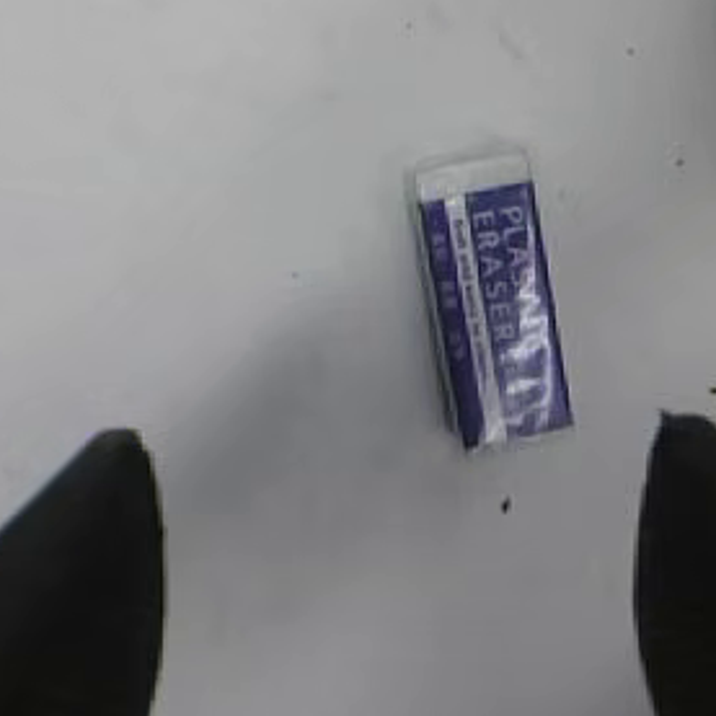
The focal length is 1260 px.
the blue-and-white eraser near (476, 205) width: 2.1 cm.
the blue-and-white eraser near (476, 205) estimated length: 4.9 cm.
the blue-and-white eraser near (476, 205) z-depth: 21.6 cm.
